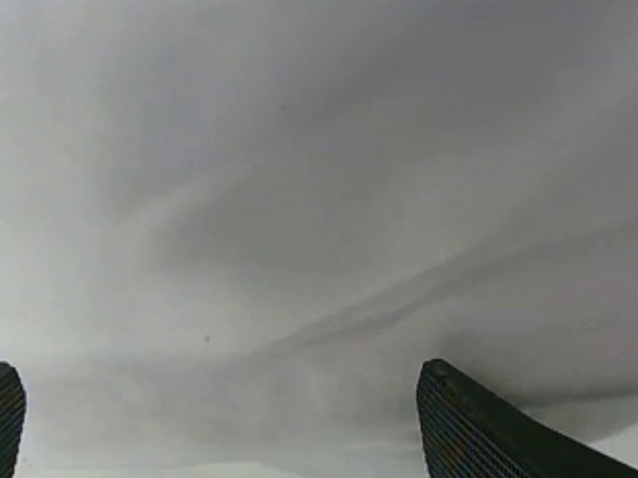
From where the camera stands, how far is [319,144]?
0.152 meters

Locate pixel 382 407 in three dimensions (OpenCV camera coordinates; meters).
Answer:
(0.014, 0.038, 0.183)

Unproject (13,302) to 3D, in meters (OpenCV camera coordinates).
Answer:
(-0.076, 0.016, 0.194)

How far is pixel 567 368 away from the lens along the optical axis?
166mm

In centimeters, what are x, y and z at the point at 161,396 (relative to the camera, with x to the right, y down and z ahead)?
(-4.0, 4.0, 19.9)

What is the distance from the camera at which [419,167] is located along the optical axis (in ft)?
0.491

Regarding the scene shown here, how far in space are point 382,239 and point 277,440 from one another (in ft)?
0.217

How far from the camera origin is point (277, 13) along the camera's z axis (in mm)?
140

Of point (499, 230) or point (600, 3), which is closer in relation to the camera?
point (600, 3)

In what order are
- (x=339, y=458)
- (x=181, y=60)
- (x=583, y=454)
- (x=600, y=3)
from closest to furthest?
(x=583, y=454) < (x=600, y=3) < (x=181, y=60) < (x=339, y=458)

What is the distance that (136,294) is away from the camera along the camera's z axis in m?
0.183

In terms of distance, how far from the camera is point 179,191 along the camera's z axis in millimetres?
165

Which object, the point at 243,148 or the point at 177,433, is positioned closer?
the point at 243,148

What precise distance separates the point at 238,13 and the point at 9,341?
0.111m

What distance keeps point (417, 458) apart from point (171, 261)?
0.074 meters

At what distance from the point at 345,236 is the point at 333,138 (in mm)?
21

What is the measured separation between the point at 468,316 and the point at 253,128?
0.188 ft

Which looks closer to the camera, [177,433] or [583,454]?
[583,454]

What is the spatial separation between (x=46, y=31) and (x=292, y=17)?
4.9 cm

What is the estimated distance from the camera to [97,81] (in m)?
0.155

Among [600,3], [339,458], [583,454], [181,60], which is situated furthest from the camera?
[339,458]

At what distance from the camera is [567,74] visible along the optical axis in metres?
0.135

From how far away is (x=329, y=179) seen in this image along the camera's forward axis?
0.509 ft
